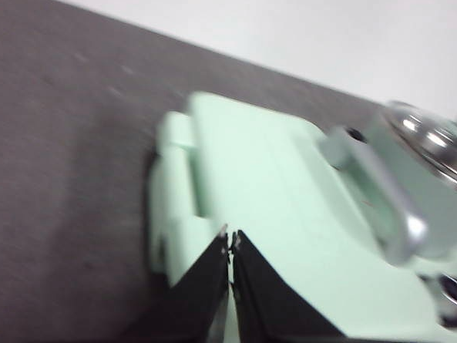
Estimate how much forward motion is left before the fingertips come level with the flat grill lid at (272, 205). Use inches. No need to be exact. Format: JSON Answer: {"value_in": 5}
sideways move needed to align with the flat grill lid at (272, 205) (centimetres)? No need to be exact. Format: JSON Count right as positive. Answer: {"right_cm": 3}
